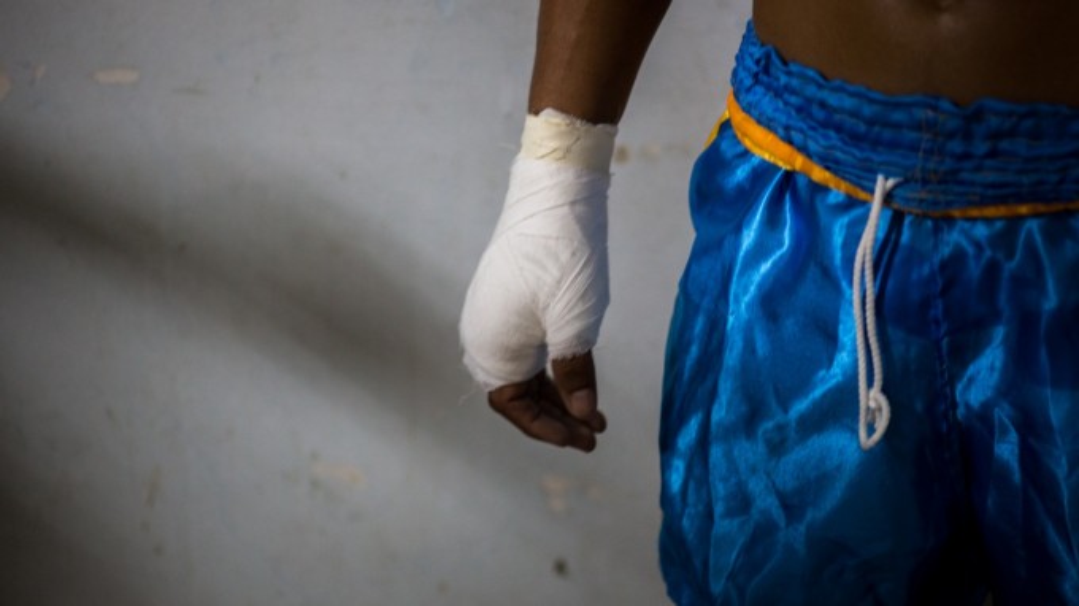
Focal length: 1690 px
At its longest, the white hand wrap at column 543, row 256 measures roughly 180 mm.
Measured across, the white hand wrap at column 543, row 256 comes to 78 mm.
From the lens, the white hand wrap at column 543, row 256 is about 1105 mm away.
